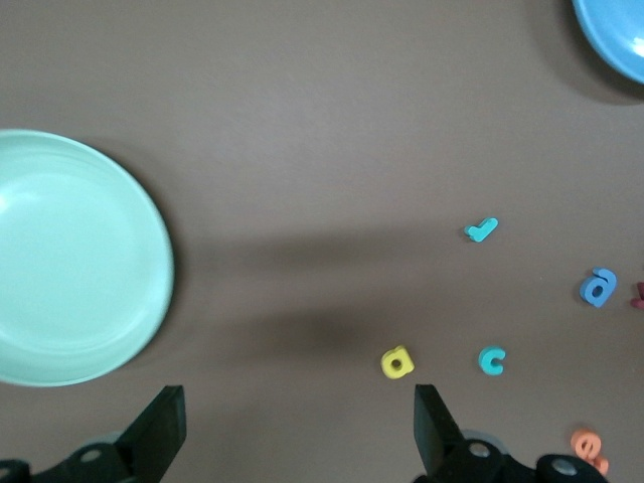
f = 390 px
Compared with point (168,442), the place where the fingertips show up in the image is higher.
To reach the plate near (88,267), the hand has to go left.
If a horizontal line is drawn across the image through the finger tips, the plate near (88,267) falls above it.
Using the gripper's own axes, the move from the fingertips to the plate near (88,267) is 18.3 cm to the left, 3.1 cm up and 15.4 cm forward.
